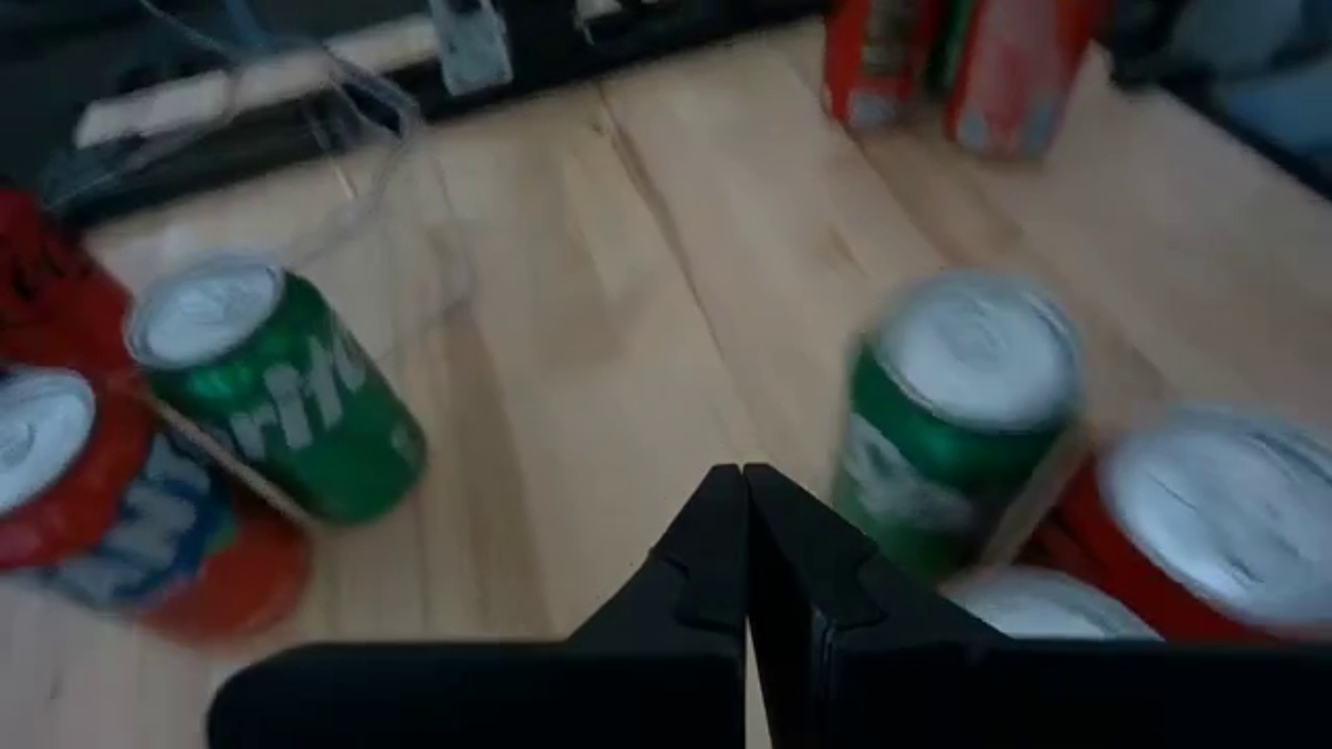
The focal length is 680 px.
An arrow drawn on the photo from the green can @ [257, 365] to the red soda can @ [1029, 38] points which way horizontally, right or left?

Right.

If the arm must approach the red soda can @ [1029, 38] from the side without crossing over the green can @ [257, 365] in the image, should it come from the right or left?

Right.

